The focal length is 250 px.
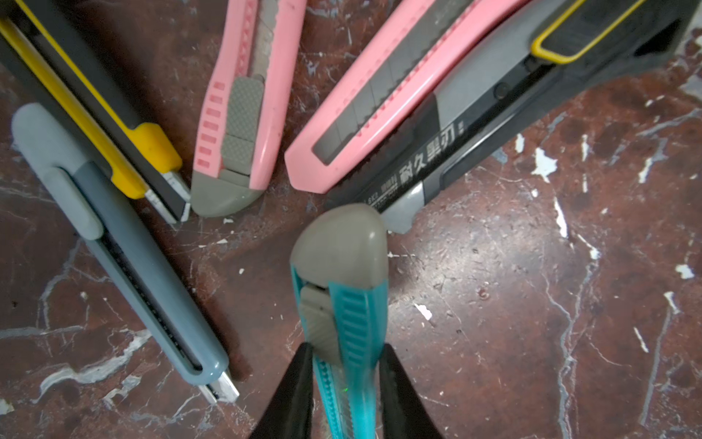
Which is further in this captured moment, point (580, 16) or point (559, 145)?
point (559, 145)

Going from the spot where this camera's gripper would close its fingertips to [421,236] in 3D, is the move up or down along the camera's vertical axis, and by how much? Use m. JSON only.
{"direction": "up", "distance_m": 0.042}

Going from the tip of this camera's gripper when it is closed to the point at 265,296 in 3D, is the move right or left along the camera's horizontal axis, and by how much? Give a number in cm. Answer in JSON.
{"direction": "left", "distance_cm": 4.5}

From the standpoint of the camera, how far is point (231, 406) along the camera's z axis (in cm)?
15.1

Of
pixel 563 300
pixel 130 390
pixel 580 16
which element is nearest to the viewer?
pixel 580 16

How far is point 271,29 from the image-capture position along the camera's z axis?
9.5cm

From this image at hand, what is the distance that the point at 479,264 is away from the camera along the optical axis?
0.12 m

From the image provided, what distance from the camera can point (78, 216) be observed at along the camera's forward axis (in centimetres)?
11.2

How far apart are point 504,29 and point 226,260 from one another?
0.15 metres

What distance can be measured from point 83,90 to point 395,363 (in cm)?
15.9

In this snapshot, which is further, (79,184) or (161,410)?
(161,410)

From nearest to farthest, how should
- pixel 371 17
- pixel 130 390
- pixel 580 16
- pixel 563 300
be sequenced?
pixel 580 16 < pixel 371 17 < pixel 563 300 < pixel 130 390

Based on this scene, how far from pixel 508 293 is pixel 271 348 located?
0.13 meters

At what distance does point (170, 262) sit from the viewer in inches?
5.22

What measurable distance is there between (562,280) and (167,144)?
19.3cm

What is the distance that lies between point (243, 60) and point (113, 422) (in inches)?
8.96

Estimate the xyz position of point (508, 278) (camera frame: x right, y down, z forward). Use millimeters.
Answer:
(77, 27, 119)

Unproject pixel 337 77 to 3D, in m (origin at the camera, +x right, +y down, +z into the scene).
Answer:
(-0.005, -0.056, 0.105)

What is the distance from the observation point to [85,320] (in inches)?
5.72

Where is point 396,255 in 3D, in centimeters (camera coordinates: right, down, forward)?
(2.3, 1.7, 12.0)

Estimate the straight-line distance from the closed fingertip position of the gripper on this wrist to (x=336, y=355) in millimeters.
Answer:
12

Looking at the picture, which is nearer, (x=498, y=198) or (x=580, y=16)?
(x=580, y=16)

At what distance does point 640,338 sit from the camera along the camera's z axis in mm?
120

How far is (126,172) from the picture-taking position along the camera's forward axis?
4.32 inches

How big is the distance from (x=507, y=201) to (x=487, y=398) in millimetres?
103

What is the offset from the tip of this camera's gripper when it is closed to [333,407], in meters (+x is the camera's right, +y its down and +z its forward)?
(-0.007, 0.022, 0.005)

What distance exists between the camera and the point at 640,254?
11.1 cm
